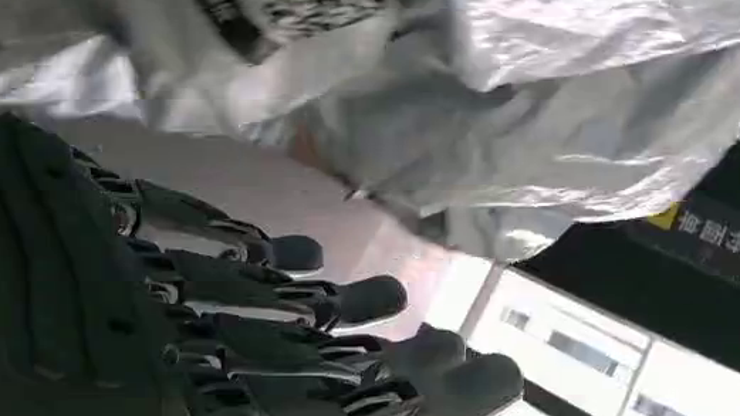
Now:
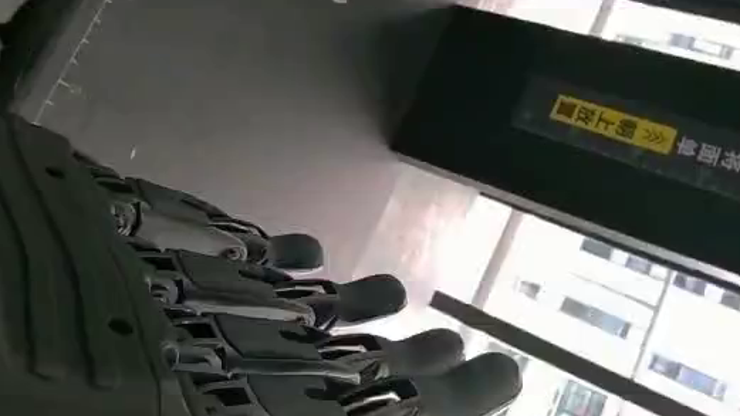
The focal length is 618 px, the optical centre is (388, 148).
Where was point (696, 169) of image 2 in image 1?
[698, 249]
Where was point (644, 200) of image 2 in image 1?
[641, 277]
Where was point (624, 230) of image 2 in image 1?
[616, 310]
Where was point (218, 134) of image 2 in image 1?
[180, 186]
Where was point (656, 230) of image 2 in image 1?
[652, 314]
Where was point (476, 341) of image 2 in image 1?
hidden
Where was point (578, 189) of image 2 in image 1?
[571, 258]
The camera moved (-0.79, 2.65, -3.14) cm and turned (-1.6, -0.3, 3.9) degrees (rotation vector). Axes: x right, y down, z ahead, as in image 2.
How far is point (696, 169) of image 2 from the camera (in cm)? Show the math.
Same point in image 1: (698, 249)
Lens distortion: small
Corrected for the turn = (698, 249) rotated by (1.6, 0.3, -3.9) degrees = (706, 210)
Shift in y = 210 − 169 = 41 px
Pixels from centre = 210 − 148 = 62 px
Depth = (focal length × move down − pixels from centre × move ahead) / shift = (618 × 2.65 − 62 × (-3.14)) / 41 = (1637.7 − (-194.68)) / 41 = 1832.38 / 41 = 44.7 cm
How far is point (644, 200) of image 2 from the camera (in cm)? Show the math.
Same point in image 1: (641, 277)
Lens distortion: small
Corrected for the turn = (641, 277) rotated by (1.6, 0.3, -3.9) degrees = (651, 242)
Shift in y = 242 − 200 = 42 px
Pixels from centre = 242 − 148 = 94 px
Depth = (focal length × move down − pixels from centre × move ahead) / shift = (618 × 2.65 − 94 × (-3.14)) / 42 = (1637.7 − (-295.16)) / 42 = 1932.86 / 42 = 46.0 cm
